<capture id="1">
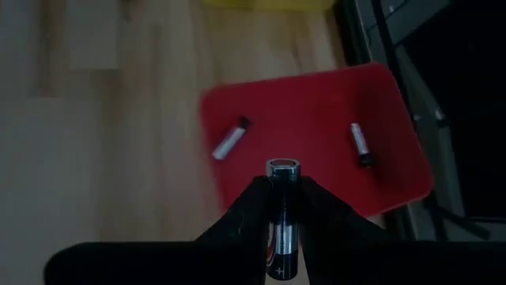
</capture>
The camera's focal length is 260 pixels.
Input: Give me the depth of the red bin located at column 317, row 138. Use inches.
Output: I'd estimate 10.8 in.
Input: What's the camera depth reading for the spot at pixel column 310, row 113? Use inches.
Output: 10.9 in.
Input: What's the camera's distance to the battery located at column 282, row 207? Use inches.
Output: Roughly 3.7 in.
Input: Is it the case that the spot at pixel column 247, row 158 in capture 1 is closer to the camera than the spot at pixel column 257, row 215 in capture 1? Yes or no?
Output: No
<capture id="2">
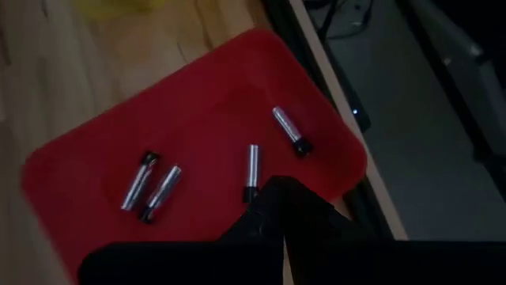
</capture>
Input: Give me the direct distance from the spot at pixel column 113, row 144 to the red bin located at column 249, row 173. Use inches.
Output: That's roughly 4.8 in.
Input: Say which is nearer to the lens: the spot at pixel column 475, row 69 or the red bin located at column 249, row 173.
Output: Pretty sure it's the red bin located at column 249, row 173.
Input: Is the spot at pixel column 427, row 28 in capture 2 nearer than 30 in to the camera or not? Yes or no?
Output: No
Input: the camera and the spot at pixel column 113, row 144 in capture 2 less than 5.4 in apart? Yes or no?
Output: No
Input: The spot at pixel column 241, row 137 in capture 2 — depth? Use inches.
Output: I'd say 9.1 in.
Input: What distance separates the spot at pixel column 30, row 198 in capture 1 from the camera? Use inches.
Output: 7.7 in or so.
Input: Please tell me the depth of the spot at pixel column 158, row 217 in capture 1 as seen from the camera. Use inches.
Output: Around 8.5 in.
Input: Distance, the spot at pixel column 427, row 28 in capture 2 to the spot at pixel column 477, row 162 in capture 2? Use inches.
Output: Best guess: 30.1 in.
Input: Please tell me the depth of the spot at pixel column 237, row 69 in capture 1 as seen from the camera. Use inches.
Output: The spot at pixel column 237, row 69 in capture 1 sits about 10.5 in away.
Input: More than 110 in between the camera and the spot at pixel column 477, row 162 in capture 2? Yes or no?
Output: No
